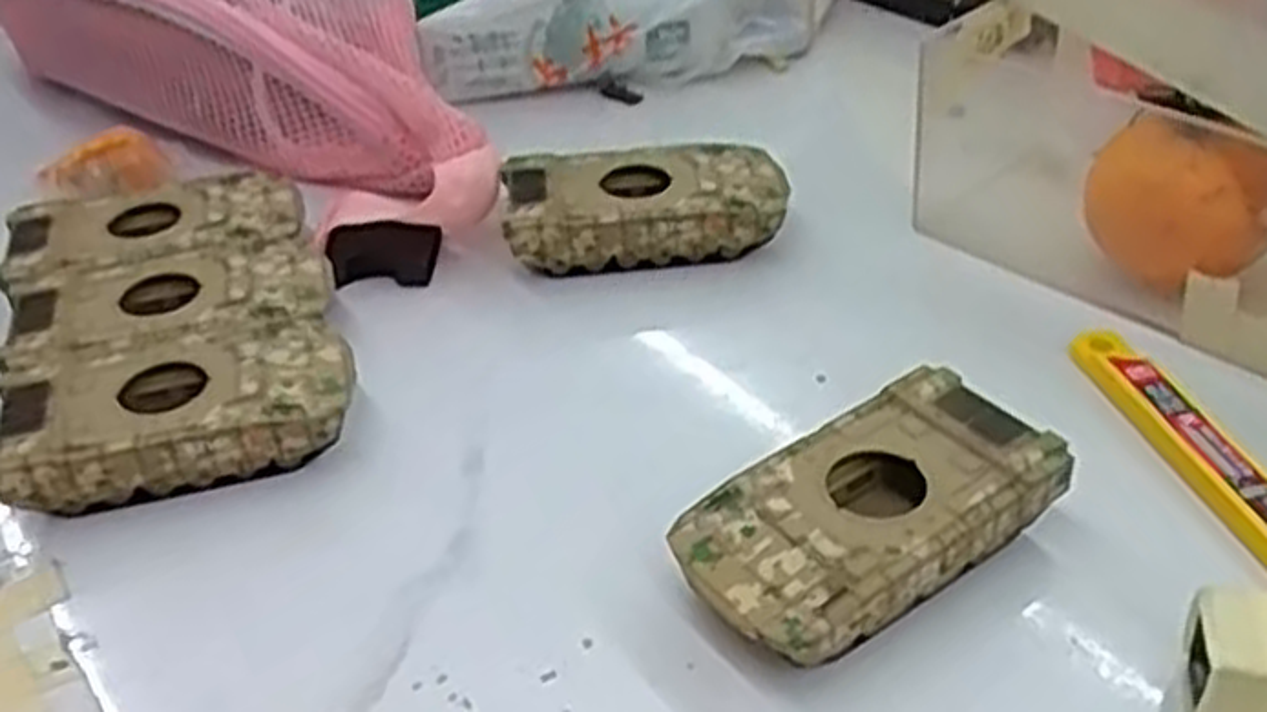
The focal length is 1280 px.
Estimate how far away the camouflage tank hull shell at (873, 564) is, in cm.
32.0
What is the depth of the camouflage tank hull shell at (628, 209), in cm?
44.8
